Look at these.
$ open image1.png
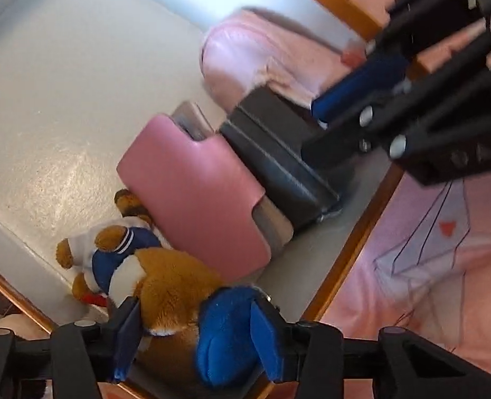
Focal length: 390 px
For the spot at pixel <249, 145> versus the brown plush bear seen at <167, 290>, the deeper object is the spot at pixel <249, 145>.
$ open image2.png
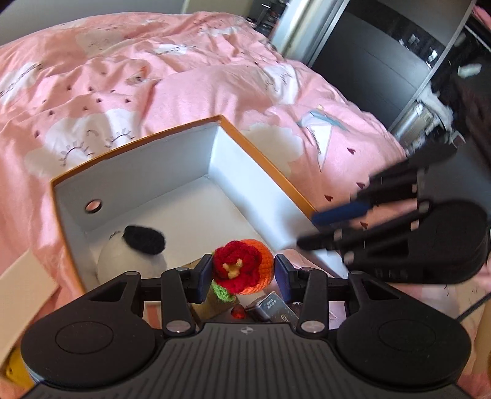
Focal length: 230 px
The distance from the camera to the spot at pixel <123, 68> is 17.5 in.
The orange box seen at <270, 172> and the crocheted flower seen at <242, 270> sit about 5.4 in from each other.
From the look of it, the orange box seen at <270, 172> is 9.9 in from the camera.
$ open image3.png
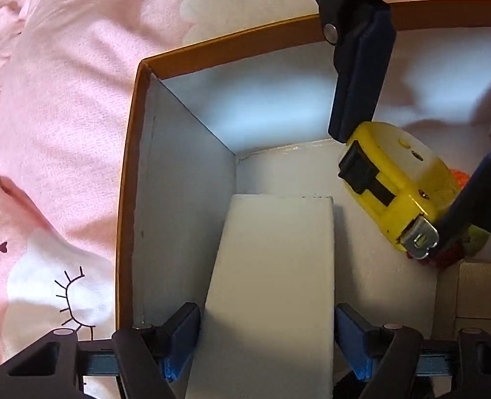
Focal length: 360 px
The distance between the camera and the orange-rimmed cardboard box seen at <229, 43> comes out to 5.7 in.
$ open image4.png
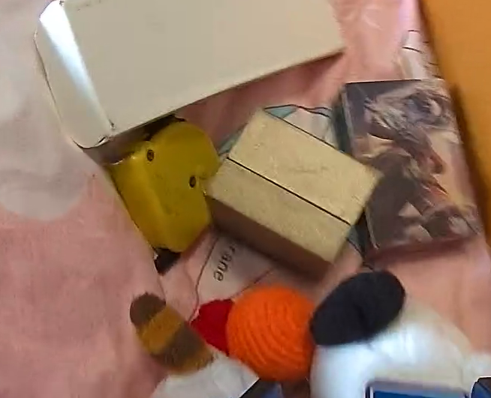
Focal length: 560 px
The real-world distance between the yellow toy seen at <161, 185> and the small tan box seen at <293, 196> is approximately 2.2 in.
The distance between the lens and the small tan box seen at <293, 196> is 8.7 in.
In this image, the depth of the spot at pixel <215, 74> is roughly 9.4 in.
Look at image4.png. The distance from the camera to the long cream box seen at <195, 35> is 9.3 in.
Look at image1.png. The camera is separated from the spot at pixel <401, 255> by 9.2 in.
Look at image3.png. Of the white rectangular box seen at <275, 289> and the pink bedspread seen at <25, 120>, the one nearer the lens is the white rectangular box.
